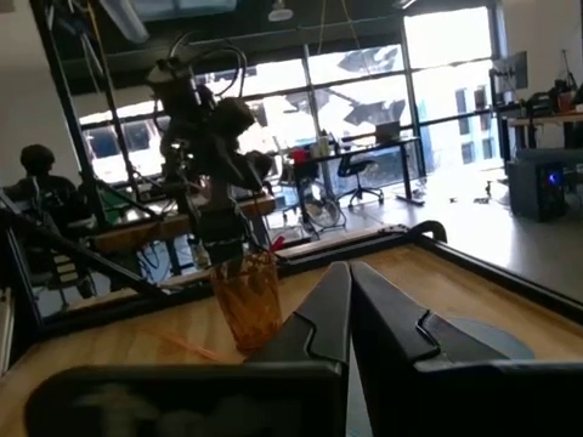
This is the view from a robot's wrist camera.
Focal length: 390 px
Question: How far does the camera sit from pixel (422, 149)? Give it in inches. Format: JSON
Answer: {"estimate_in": 179.8}

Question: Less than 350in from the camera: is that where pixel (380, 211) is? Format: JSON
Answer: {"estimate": true}

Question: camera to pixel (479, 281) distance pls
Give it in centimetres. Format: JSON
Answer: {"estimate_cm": 56.6}

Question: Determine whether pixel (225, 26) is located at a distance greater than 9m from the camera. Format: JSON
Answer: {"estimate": false}

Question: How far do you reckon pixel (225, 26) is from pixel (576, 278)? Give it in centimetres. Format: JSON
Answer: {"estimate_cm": 400.3}

